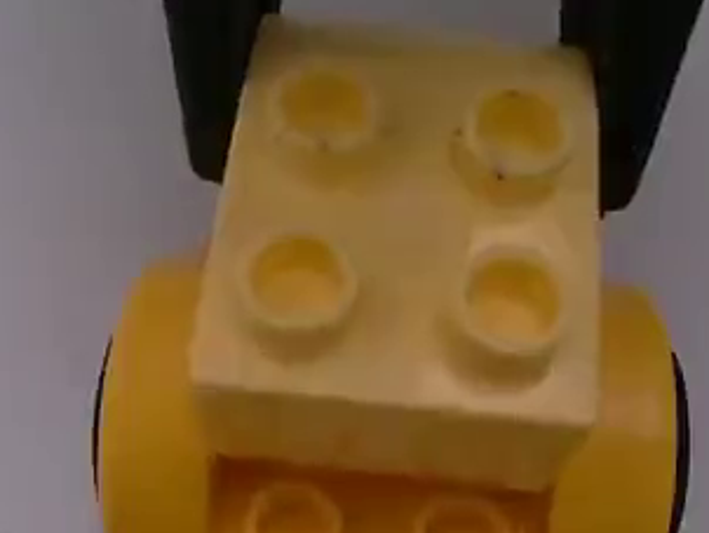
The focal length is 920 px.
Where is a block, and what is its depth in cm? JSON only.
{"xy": [400, 318], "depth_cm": 7.4}
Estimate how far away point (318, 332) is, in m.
0.071
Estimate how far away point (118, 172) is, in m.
0.147
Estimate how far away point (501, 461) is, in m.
0.077
